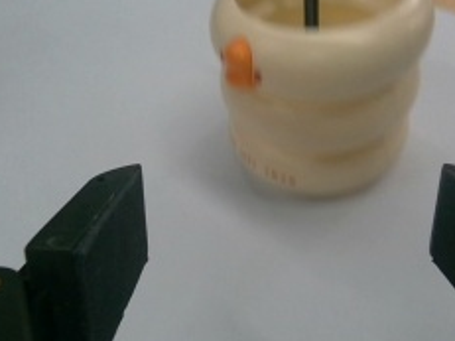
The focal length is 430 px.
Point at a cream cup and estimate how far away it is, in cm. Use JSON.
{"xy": [324, 75], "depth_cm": 17.1}
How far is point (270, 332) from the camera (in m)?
0.194
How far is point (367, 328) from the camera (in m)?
0.191
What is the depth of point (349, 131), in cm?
19.3
